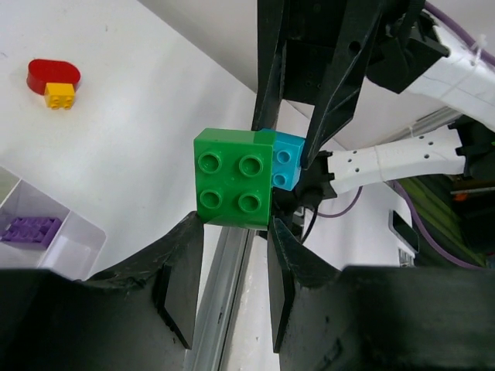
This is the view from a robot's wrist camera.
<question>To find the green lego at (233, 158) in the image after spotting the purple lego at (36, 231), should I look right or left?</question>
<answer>right</answer>
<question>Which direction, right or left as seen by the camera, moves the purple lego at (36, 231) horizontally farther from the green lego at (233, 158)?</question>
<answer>left</answer>
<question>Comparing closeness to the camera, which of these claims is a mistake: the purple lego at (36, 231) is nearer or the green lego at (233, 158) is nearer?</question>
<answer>the purple lego is nearer</answer>
